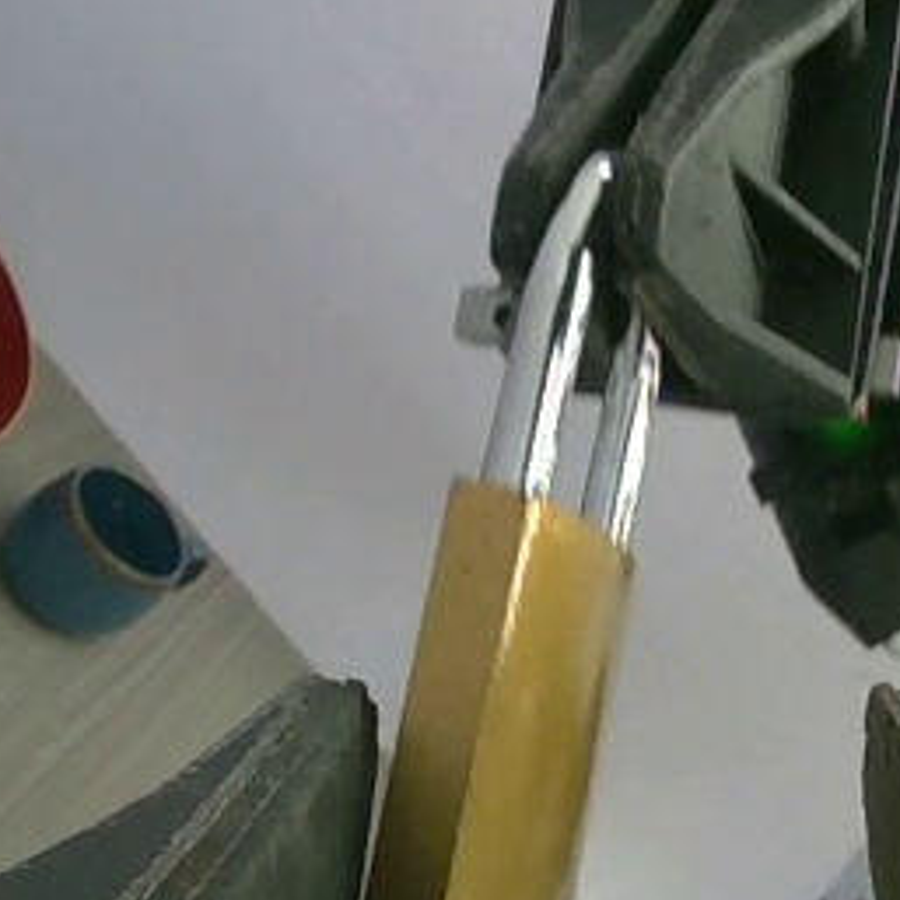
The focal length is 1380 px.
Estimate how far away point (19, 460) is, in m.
0.785
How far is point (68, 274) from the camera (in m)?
0.900
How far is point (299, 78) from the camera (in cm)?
84.0
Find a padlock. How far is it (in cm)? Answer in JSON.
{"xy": [485, 807], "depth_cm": 13.8}
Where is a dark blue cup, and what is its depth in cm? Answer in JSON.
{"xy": [96, 551], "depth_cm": 69.8}
